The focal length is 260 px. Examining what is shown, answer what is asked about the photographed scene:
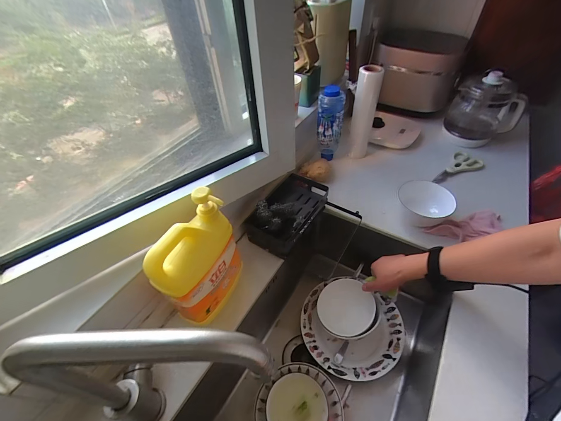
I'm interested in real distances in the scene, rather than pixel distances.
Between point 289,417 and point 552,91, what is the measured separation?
120.9 cm

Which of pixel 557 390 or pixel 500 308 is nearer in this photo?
pixel 500 308

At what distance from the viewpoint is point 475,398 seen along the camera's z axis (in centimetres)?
39.8

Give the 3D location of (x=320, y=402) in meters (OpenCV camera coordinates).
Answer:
(0.085, 0.404, 0.544)

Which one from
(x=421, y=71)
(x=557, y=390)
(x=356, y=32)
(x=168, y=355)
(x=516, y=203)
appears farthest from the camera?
(x=421, y=71)

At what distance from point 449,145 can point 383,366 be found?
0.690 meters

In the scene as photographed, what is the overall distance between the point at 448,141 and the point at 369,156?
0.907 feet

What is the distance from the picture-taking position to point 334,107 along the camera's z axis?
0.684m

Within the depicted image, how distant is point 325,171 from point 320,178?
24 mm

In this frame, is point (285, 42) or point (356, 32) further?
point (356, 32)

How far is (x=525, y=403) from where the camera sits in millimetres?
377

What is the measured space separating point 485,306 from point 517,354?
0.255ft

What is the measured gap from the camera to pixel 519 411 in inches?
14.77

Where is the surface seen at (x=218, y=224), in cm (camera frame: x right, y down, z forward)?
(-10.1, 2.3, 43.0)

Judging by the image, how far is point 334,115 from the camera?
0.699m

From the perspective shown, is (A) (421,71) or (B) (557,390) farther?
(A) (421,71)

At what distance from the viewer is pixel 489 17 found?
33.10 inches

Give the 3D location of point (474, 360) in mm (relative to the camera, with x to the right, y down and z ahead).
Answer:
(323, 249, 426)

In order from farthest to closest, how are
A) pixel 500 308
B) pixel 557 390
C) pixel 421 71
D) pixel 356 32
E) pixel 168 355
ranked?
pixel 421 71 > pixel 356 32 > pixel 557 390 > pixel 500 308 > pixel 168 355

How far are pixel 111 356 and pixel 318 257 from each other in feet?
2.197

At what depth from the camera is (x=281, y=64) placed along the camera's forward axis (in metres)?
0.729

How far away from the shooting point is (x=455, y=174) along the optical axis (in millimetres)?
747

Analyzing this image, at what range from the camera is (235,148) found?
0.672 metres
